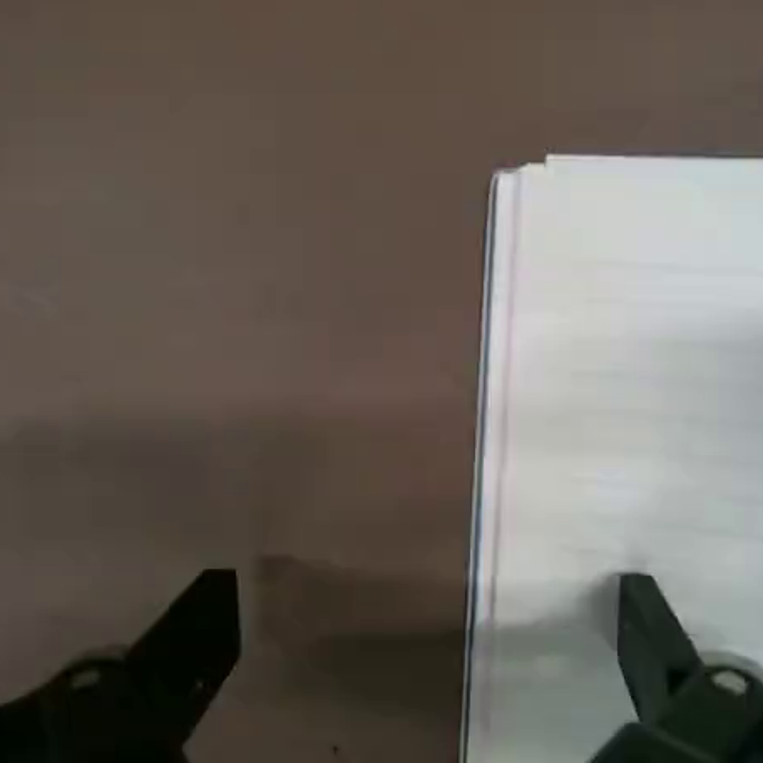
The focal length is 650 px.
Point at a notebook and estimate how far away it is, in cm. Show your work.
Position in the image: (740, 353)
Edges: (731, 159), (731, 651)
Apparent size = 651 − 159 = 492 px
Real size ≈ 10.7 cm
Depth = focal length × real size / apparent size = 650 × 10.7 / 492 = 14.1 cm
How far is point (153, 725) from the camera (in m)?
0.079
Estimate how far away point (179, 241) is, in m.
0.156
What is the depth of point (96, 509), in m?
0.160
